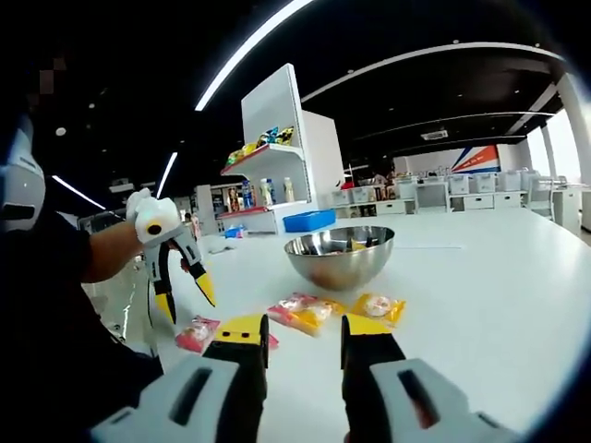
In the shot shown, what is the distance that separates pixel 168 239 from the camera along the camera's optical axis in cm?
25.9

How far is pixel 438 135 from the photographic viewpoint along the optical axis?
4.715 m

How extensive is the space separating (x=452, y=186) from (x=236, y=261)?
7.488 ft

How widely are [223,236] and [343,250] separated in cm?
122.8

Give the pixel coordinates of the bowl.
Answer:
(340,254)

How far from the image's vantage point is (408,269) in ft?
1.148

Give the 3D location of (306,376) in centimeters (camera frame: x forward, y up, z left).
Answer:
(15.0, -15.4, -0.2)

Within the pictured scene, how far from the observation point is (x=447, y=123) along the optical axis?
394.4 cm

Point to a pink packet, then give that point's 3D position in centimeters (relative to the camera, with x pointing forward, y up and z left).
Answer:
[196, 332], at (20.9, -15.4, 15.0)

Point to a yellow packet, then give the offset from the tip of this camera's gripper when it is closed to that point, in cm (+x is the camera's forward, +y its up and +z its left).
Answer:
[378,306], offset (9.9, -5.6, -8.6)

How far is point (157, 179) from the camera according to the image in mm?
5065

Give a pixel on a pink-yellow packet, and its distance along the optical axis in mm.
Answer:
(300, 312), 253 mm

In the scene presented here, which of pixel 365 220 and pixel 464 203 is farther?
pixel 464 203

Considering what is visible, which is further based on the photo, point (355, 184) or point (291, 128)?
point (355, 184)

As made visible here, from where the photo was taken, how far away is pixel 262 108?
58.27 inches

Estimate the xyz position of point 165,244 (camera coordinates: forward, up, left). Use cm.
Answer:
(25.9, -3.6, 22.6)

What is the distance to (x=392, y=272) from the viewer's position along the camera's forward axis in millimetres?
353

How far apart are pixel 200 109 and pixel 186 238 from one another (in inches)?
117.25

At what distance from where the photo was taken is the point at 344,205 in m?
2.937

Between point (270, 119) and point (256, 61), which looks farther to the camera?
point (256, 61)

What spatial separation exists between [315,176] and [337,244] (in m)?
2.768
